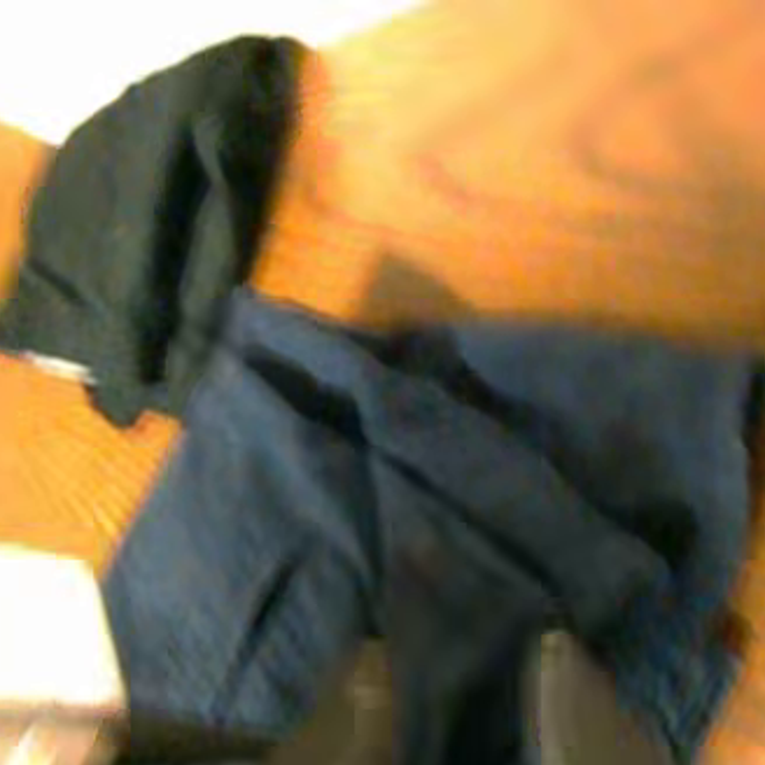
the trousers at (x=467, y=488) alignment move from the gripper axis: right by 2 millimetres, then down by 46 millimetres
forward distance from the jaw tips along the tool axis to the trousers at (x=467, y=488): 131 millimetres
